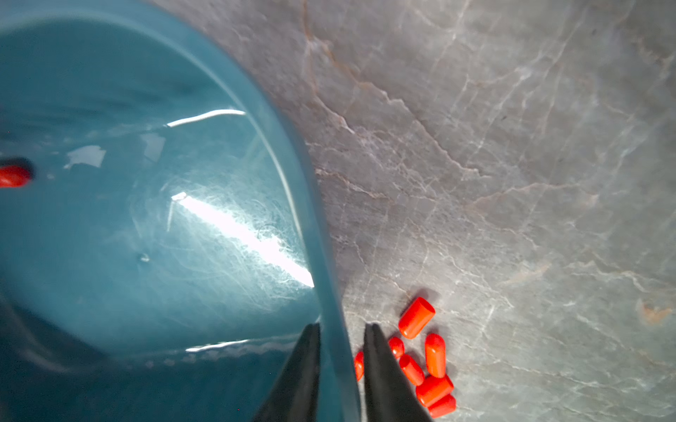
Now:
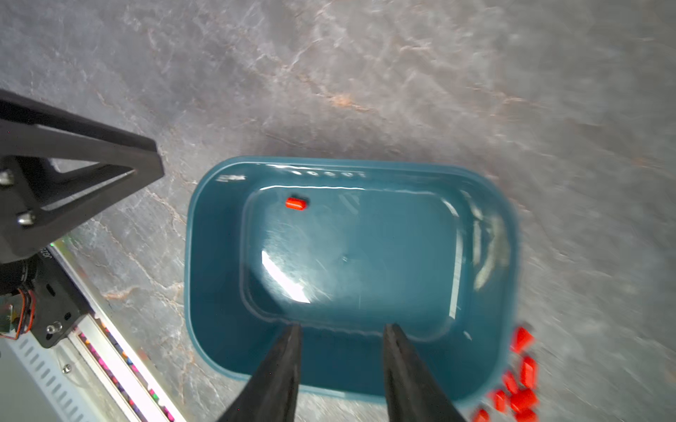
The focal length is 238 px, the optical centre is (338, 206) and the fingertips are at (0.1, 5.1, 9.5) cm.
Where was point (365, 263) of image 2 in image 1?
[174, 258]
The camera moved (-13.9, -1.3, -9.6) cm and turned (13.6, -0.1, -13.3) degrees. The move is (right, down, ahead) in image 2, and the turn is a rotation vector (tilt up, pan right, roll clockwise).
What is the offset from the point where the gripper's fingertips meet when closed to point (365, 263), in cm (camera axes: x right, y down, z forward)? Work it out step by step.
Same point in image 1: (174, 258)
Lens distortion: small
With the camera's turn undone = (174, 258) rotated by (-13.6, 0.1, 13.3) degrees = (149, 278)
Shift in x = 149 - 365 = -216 px
Pixels from centre = 149 - 338 = -189 px
Depth = (focal length * move right - pixels from centre * move ahead) / shift = (238 * (-13.9) - (-189) * (-9.6)) / (-216) = (-3308.2 - 1814.4) / (-216) = -5122.6 / (-216) = 23.7 cm
Right of the camera ≈ 2.8 cm
Down from the camera ≈ 5.4 cm
From the fingertips = (right, down, depth) - fingertips = (2.8, 5.4, 23.7) - (0.1, 5.1, 9.5) = (2.7, 0.3, 14.2) cm
Between the fingers? no
